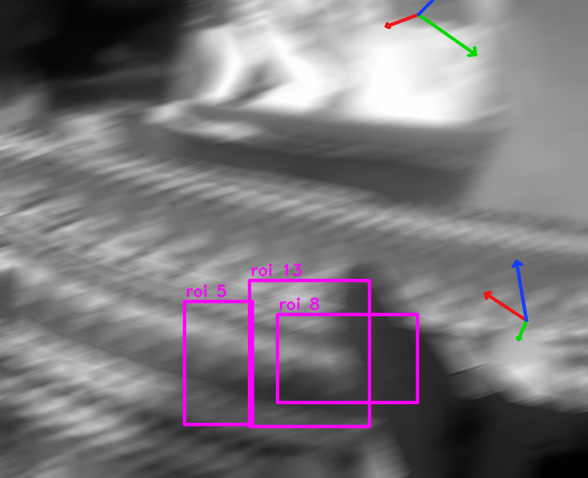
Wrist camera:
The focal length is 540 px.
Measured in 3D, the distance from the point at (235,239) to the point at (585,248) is 303 millimeters.
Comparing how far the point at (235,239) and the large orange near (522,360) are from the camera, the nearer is the large orange near (522,360).
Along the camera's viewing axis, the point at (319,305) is 409 millimeters out.
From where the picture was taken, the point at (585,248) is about 427 millimeters away.
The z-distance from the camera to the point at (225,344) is 388 millimeters.
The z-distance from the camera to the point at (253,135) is 550 millimeters.
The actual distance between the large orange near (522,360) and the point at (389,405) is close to 295 millimeters.
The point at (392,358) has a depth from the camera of 93 millimeters.
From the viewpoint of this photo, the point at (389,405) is 92 millimeters away.
